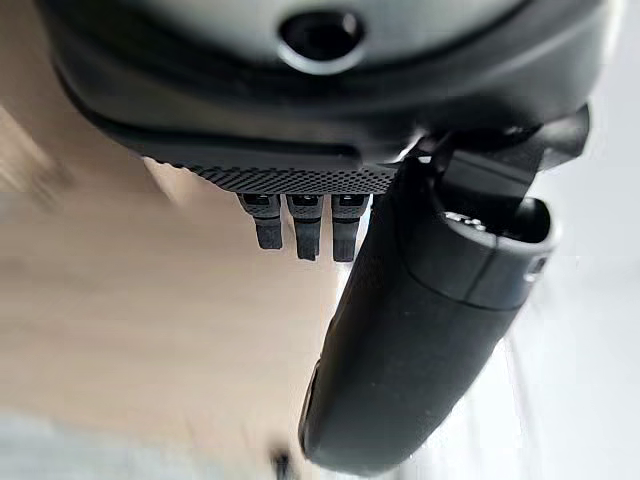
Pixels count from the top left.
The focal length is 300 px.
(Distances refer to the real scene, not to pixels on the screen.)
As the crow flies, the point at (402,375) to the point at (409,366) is three millimetres.
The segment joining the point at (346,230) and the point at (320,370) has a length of ninety-six millimetres.
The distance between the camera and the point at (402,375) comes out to sixty-seven millimetres.
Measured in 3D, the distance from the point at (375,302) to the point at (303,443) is sixty millimetres.
